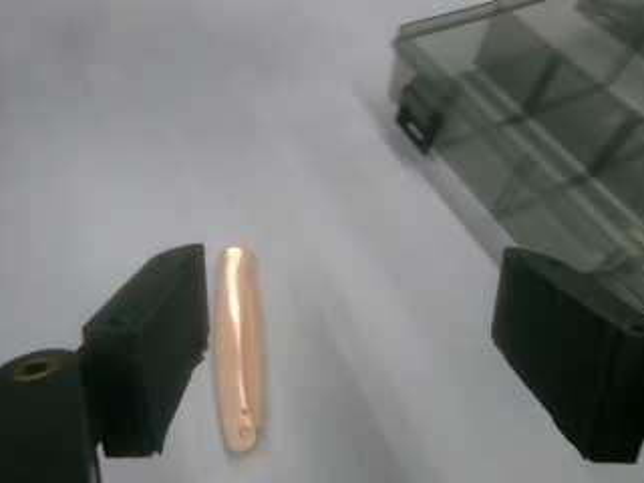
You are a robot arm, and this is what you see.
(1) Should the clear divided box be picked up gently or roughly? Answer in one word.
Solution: Gently
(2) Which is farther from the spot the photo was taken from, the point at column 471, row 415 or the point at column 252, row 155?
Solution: point at column 252, row 155
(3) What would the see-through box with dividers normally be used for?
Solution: Sorting and storing small items
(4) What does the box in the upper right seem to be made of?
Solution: It seems to be made of clear plastic.
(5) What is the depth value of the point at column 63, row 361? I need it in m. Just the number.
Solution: 0.064
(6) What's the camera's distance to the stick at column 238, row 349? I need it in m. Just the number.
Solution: 0.167
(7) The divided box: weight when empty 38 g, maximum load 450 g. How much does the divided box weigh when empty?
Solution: 38 g
